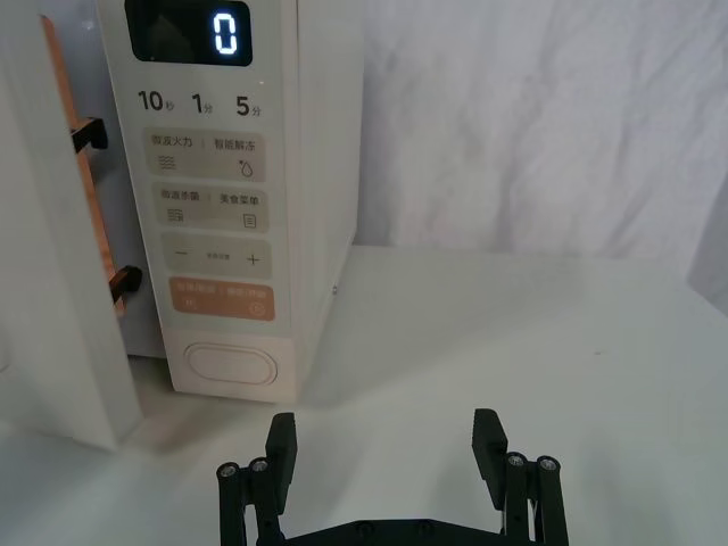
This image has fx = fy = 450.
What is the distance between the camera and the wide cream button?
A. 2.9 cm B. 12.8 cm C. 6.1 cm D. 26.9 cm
D
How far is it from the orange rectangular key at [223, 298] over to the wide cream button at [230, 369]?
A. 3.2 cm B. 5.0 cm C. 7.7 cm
B
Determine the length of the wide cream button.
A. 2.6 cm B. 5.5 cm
B
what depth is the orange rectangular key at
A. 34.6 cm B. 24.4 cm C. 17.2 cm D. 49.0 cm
B
